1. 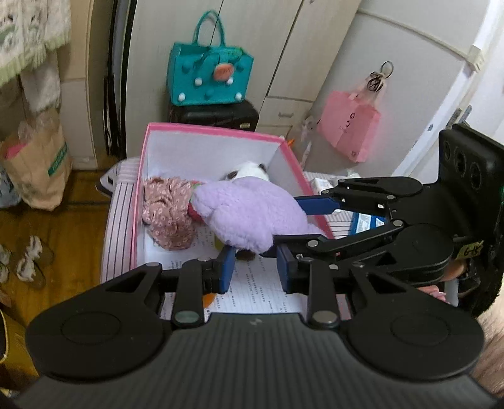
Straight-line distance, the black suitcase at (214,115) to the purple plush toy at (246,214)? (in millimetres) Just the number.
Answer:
763
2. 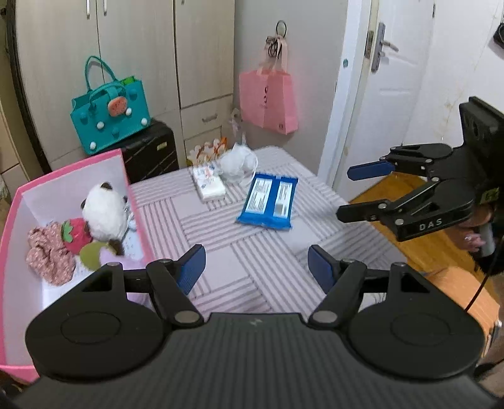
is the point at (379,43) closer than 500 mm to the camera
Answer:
No.
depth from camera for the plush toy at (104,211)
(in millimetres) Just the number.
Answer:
281
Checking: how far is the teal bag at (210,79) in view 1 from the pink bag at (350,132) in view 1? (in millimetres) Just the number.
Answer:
671
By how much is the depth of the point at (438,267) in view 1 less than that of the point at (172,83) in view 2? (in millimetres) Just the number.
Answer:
885
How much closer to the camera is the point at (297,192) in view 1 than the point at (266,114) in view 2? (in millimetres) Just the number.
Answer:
720
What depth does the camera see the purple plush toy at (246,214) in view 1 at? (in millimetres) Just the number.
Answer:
148
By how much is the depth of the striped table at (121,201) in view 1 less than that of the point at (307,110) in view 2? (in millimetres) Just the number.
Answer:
616
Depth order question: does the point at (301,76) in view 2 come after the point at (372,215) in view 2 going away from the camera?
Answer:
Yes.
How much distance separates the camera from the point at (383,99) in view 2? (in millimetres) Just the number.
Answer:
950
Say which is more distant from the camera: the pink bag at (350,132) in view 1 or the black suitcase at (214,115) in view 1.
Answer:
pink bag
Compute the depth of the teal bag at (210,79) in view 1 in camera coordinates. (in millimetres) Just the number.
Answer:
753
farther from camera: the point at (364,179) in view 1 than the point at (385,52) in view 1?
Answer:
No.
